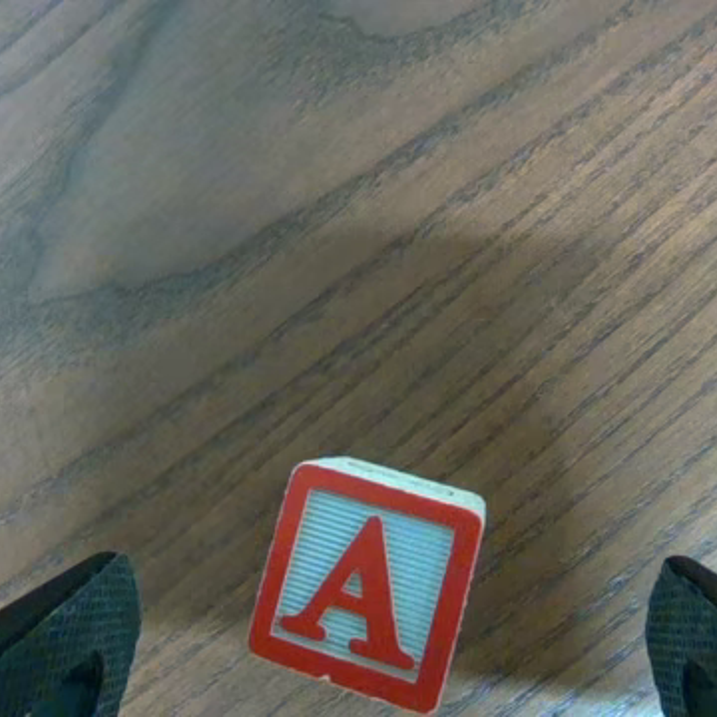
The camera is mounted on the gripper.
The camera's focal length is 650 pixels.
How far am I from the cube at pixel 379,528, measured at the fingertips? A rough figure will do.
about 9 millimetres

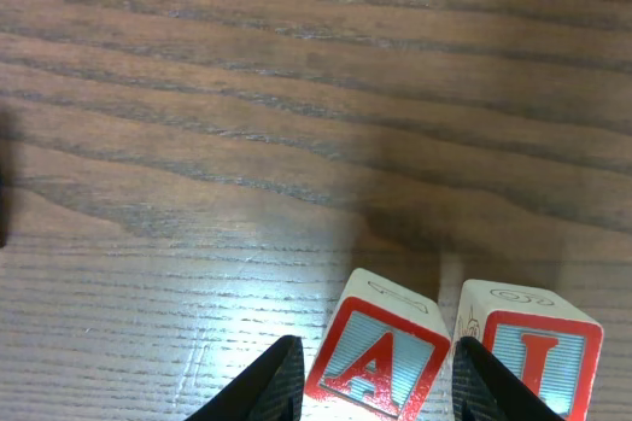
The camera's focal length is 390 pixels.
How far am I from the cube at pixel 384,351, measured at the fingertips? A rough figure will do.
about 4 millimetres

